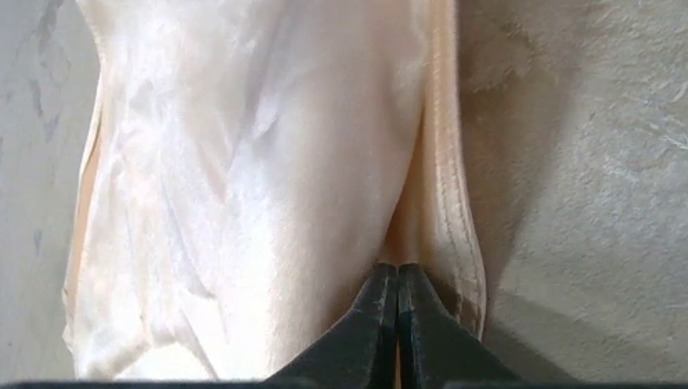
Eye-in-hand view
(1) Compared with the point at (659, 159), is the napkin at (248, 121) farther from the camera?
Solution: yes
